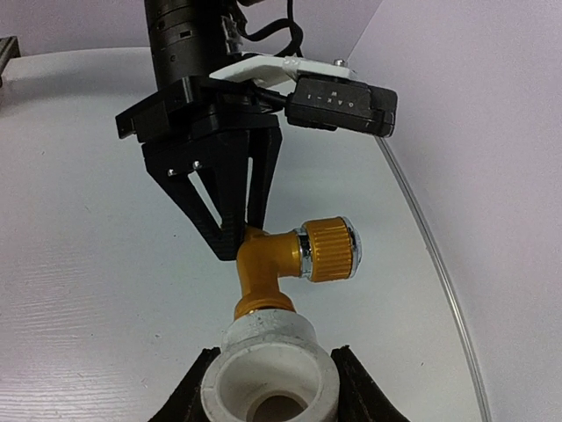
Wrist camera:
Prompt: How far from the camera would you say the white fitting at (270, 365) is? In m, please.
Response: 0.081 metres

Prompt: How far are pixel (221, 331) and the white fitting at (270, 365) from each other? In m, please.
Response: 0.242 metres

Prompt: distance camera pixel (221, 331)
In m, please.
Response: 0.301 metres

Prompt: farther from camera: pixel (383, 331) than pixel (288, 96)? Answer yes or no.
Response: yes

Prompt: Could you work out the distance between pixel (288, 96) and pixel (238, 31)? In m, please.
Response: 0.071 metres

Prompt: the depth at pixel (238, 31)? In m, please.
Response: 0.169 metres

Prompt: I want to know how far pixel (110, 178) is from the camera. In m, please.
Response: 0.342 metres

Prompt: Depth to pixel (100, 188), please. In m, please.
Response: 0.332 metres

